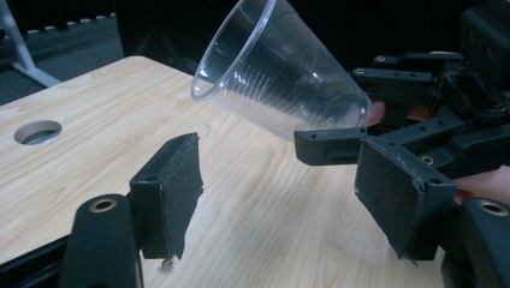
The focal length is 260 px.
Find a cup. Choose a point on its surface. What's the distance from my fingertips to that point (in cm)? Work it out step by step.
Where the fingertips would meet: pixel (277, 161), depth ≈ 11.4 cm
Cup: pixel (283, 84), depth ≈ 12.6 cm
Ahead = object depth - fingertip depth = 12.6 - 11.4 = 1.2 cm
Right of the fingertips ≈ 0.4 cm
Down from the fingertips ≈ -3.6 cm
Total distance = √(ahead² + right² + down²) = √(1.2² + 0.4² + (-3.6)²) = 3.8 cm
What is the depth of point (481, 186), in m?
0.15
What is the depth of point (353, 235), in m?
0.29
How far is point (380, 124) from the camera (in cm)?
19.8
